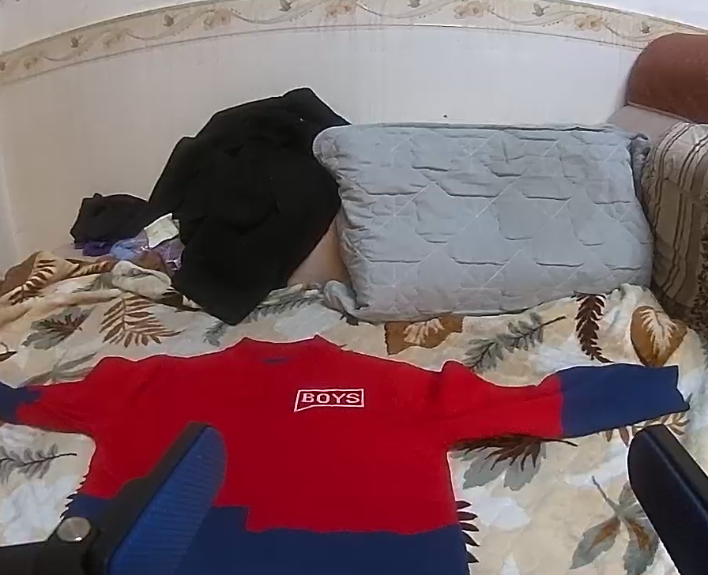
The estimated depth of the surface at (x=698, y=291) from the camera is 0.661 m.
Between the surface at (x=547, y=146) and the surface at (x=631, y=366), the nearer to the camera turns out to be the surface at (x=631, y=366).
Between the surface at (x=231, y=409) and the surface at (x=461, y=62), the more distant from the lens is the surface at (x=461, y=62).
The distance between the lens and the surface at (x=465, y=429) is 0.529 m.
Measured from the camera, the surface at (x=62, y=164) is 1.167 m away.
Measured in 3D, the distance from the surface at (x=547, y=146) to the surface at (x=62, y=164) is 1.244 m.
